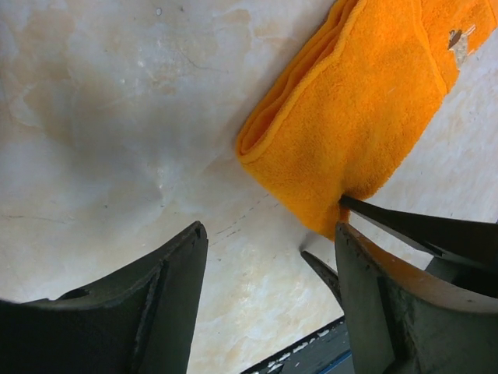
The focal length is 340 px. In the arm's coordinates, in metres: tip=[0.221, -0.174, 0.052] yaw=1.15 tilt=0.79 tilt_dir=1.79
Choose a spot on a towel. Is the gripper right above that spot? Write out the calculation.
Towel: pixel (338, 120)
Spot straight below the gripper: (219, 196)
Offset right in the image ≈ 0.074 m
Offset up in the image ≈ 0.033 m
Image right, in the arm's axes = (cos(yaw), sin(yaw)) = (cos(1.15), sin(1.15)) = (0.408, 0.913)
Image up, in the arm's axes = (-sin(yaw), cos(yaw)) = (-0.913, 0.408)
Move = offset right * image right + offset up * image up = 0.074 * (0.408, 0.913) + 0.033 * (-0.913, 0.408) = (0.000, 0.081) m
Target = tip + move = (0.221, -0.174) + (0.000, 0.081) = (0.221, -0.093) m
Length of the move = sqrt(0.000^2 + 0.081^2) = 0.081 m
Lined up (within 0.02 m)? 0.081 >= 0.02, so no
